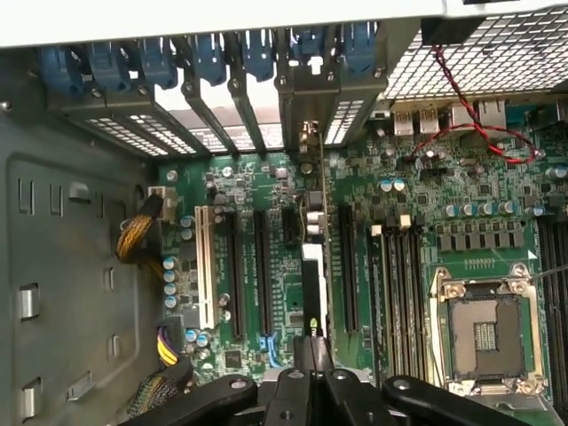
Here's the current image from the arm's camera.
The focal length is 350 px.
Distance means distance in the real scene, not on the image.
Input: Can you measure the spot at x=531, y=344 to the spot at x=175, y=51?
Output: About 11.5 inches.
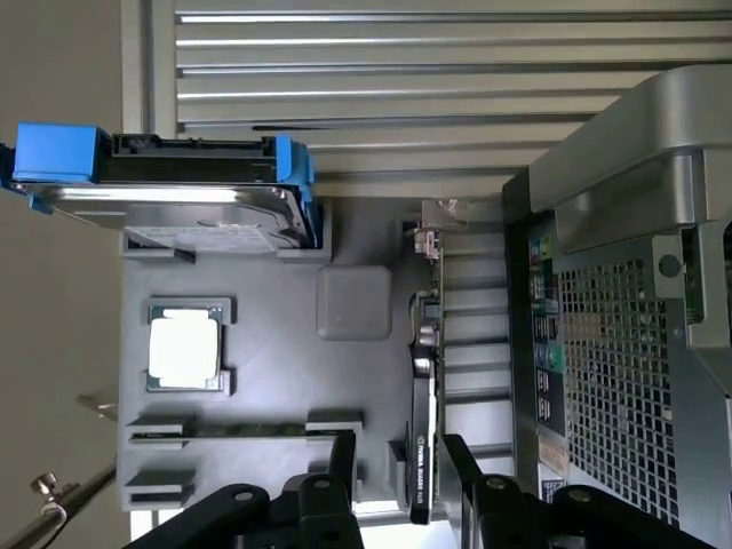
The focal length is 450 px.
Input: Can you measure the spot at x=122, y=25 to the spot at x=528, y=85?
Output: About 11.8 inches.
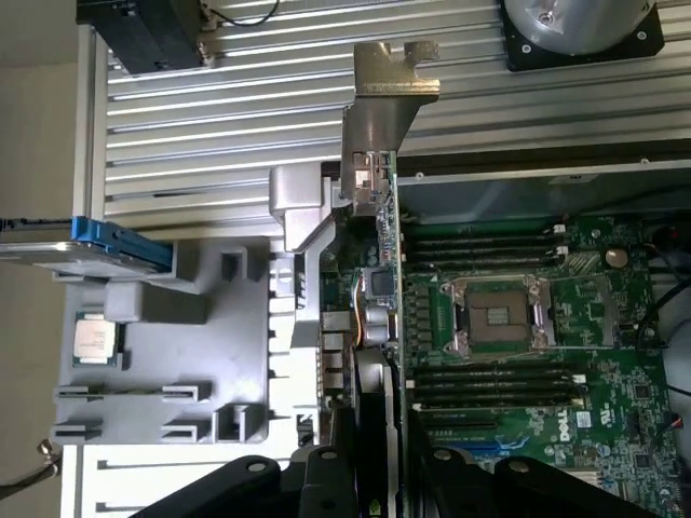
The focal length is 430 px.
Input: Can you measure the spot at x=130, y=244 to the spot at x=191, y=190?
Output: About 5.5 inches.
